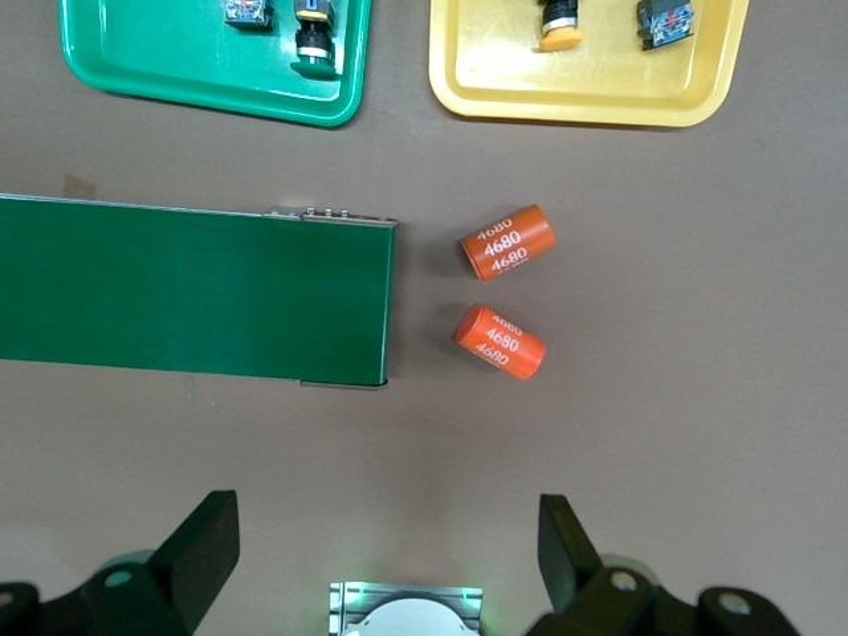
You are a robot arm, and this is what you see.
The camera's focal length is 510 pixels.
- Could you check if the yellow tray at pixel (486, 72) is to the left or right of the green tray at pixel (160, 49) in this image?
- right
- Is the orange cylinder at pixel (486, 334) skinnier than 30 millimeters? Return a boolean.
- false
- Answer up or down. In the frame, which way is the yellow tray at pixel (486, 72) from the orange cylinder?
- up
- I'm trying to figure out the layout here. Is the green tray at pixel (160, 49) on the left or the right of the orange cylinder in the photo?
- left
